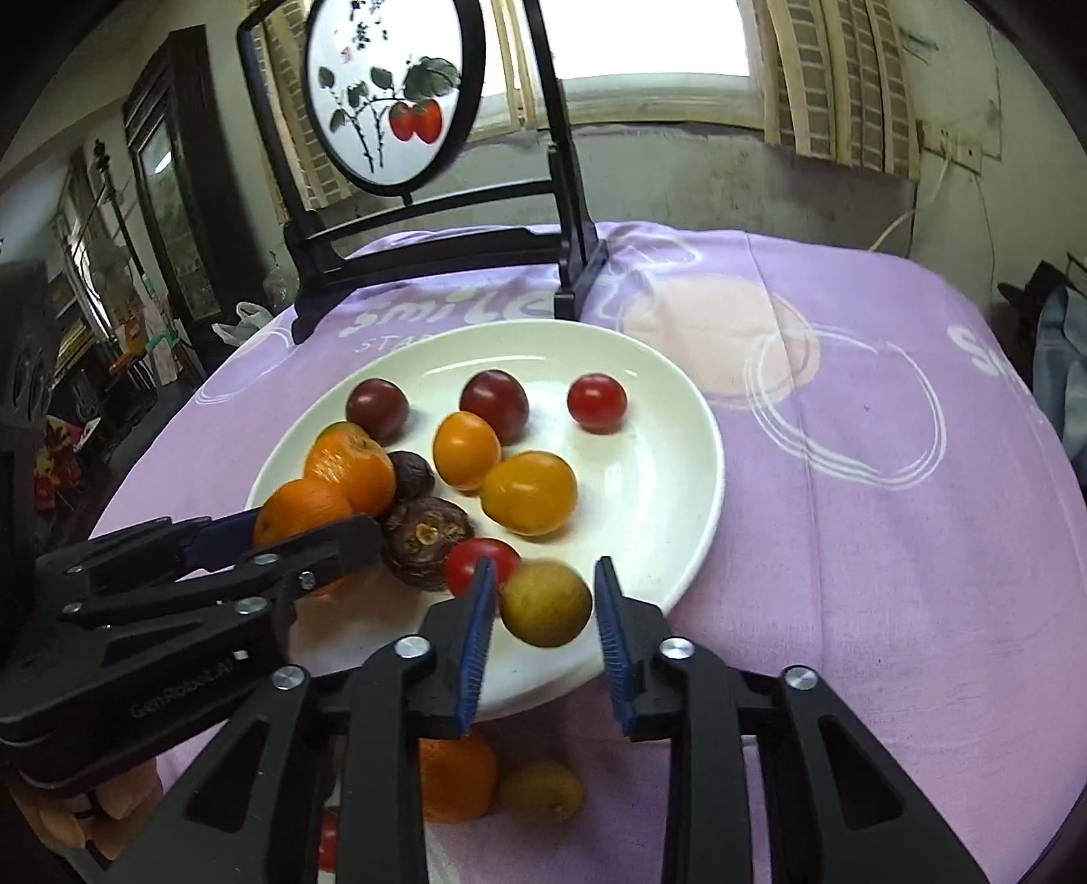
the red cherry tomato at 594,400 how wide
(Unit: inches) 1.2 inches.
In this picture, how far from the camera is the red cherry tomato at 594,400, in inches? 8.5 inches.
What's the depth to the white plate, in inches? 7.7 inches.
